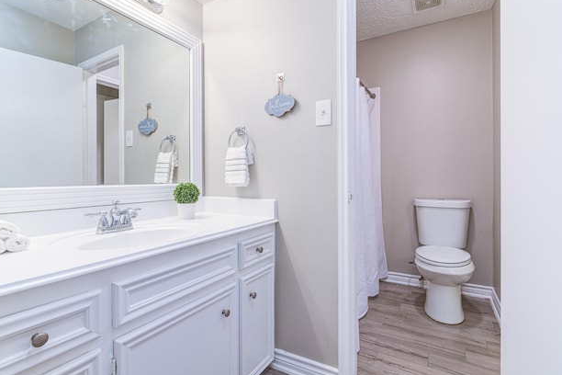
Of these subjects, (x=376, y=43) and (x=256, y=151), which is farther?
(x=376, y=43)

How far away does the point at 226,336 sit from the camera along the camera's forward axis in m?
1.13

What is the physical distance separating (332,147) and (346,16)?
615 mm

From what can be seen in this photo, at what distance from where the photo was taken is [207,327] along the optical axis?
105cm

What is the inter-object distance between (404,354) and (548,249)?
1412 millimetres

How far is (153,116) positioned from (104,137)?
319 mm

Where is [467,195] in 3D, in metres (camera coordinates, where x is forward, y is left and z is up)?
(2.31, -1.58, -0.06)

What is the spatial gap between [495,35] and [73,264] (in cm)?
293

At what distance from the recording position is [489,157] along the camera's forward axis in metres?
2.23

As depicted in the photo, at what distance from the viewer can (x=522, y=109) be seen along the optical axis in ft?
2.08

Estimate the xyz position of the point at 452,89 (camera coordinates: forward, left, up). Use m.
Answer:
(2.35, -1.48, 0.85)

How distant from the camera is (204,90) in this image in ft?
5.80

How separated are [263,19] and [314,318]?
164 cm

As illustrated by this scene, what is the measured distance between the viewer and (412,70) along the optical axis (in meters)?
2.49

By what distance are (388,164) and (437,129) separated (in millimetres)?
508

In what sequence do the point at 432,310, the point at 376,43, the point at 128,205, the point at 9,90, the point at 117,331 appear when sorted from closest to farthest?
the point at 117,331, the point at 9,90, the point at 128,205, the point at 432,310, the point at 376,43

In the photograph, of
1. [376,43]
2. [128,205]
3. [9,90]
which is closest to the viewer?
[9,90]

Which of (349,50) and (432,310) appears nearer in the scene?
(349,50)

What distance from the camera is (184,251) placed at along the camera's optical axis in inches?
37.7

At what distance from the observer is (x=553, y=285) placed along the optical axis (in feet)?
1.64

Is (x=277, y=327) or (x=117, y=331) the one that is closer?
(x=117, y=331)

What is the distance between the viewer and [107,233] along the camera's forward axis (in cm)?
114

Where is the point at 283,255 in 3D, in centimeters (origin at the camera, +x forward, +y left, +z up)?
(149, -1, -37)
